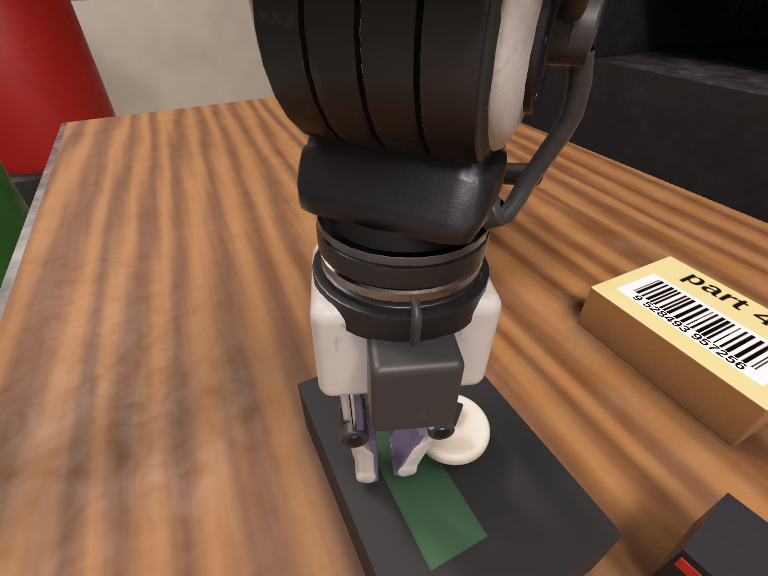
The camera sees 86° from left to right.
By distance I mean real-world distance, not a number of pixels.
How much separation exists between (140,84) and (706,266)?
4495mm

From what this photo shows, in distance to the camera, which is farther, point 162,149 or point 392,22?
point 162,149

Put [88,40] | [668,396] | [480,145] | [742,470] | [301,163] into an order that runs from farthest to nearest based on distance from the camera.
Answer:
[88,40]
[668,396]
[742,470]
[301,163]
[480,145]

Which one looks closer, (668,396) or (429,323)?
(429,323)

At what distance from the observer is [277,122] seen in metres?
0.973

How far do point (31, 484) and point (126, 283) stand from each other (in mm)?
246

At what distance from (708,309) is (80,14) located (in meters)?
4.548

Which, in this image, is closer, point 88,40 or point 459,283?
point 459,283

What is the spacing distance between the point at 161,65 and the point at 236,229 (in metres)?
4.064

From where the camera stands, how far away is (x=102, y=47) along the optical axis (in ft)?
11.306

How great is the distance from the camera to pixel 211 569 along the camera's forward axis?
26.1 centimetres

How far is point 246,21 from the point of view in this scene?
3.790m

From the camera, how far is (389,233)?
0.125 meters

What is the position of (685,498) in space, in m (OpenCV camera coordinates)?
(0.216, 0.151, 0.294)

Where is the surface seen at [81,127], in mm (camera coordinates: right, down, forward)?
(-700, -372, 949)

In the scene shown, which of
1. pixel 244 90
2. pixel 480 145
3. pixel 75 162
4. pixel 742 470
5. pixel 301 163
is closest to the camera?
pixel 480 145

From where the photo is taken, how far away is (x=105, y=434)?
0.336 metres

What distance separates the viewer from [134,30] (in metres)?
3.476

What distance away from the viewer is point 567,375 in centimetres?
38.1

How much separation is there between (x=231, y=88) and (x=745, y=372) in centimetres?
460.0

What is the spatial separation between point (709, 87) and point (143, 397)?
101.7 centimetres

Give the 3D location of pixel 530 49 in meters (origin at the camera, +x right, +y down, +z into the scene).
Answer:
(0.032, -0.052, 0.090)

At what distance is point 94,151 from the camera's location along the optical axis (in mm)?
830
